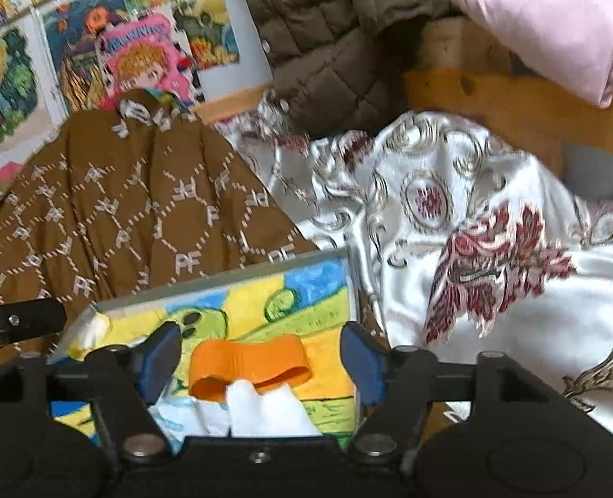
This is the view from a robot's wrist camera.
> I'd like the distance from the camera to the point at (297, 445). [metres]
In camera coordinates, the point at (297, 445) has a depth of 0.060 m.
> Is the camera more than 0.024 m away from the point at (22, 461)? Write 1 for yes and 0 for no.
1
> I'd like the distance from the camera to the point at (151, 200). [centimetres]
The distance between the lens and the point at (151, 200) is 63.3 cm.
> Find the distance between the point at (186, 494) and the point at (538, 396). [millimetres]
The direct distance between the point at (186, 494) and the point at (538, 396) works out to 76 mm.
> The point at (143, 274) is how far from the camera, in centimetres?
The distance between the lens and the point at (143, 274) is 54.0 cm.
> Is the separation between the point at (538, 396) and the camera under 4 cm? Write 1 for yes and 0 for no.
0
